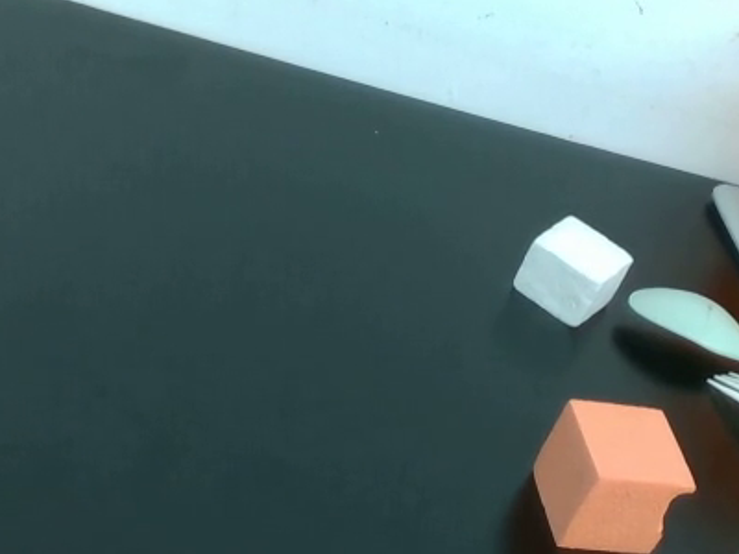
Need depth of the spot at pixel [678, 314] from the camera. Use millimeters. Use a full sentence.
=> The spot at pixel [678, 314] has a depth from the camera of 495 millimeters.
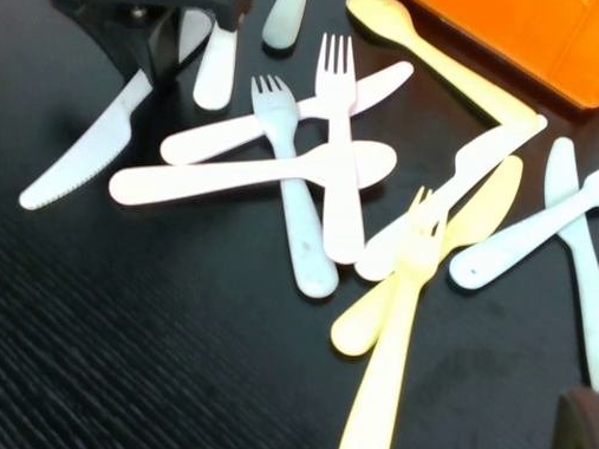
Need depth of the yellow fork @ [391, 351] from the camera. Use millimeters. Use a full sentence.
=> The yellow fork @ [391, 351] has a depth from the camera of 346 millimeters.
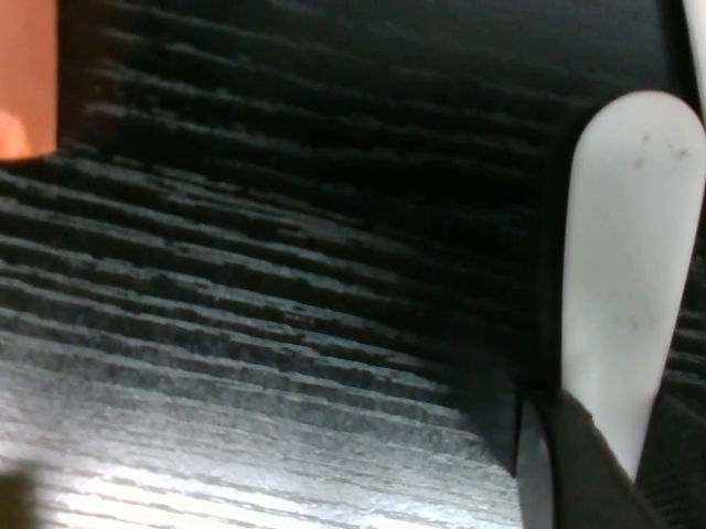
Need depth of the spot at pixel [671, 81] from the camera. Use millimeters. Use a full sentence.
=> The spot at pixel [671, 81] has a depth from the camera of 115 millimeters.
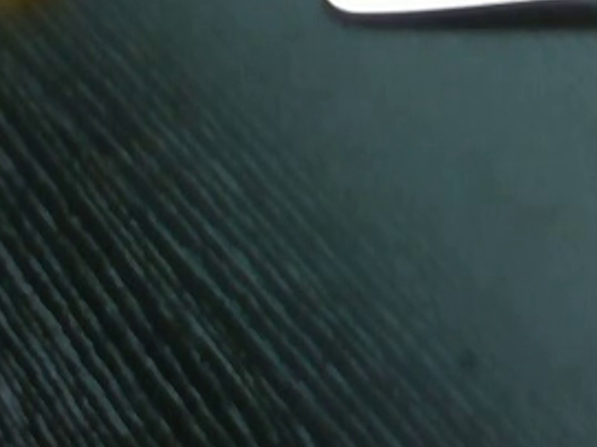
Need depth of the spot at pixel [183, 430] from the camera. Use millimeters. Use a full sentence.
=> The spot at pixel [183, 430] has a depth from the camera of 331 millimeters.
